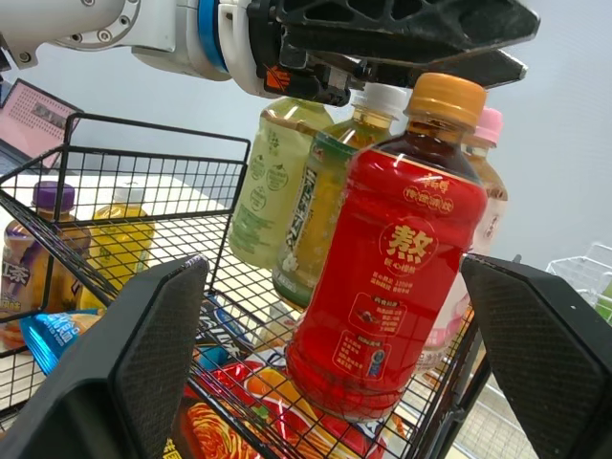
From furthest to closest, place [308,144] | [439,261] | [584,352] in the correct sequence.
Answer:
[308,144] → [439,261] → [584,352]

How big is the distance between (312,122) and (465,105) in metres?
0.15

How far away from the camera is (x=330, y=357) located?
0.16m

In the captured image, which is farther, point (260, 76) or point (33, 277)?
point (33, 277)

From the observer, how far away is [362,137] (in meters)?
0.22

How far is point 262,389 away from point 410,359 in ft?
0.44

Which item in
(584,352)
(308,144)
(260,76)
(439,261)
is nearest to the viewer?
(584,352)

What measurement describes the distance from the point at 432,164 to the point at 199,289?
8.9 cm

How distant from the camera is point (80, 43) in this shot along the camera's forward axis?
0.636ft

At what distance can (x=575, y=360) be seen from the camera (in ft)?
0.20

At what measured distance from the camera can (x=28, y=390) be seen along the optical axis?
0.979 ft

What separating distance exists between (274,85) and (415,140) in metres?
0.09

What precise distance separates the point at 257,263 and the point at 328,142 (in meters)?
0.13

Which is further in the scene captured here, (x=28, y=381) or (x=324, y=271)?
(x=28, y=381)

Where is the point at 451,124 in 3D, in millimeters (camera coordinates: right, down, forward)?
(51, -38, 133)

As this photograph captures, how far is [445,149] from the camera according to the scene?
0.447 ft

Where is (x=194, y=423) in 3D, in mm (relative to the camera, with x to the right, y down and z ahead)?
(-73, 123, 240)

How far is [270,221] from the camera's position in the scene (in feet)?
0.95

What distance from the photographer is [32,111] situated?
1022 millimetres

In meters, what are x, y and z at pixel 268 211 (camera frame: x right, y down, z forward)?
(-0.030, -0.016, 0.288)

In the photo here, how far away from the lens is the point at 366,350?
14.8 cm

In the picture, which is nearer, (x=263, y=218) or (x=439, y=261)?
(x=439, y=261)

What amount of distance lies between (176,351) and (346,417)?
0.351 ft
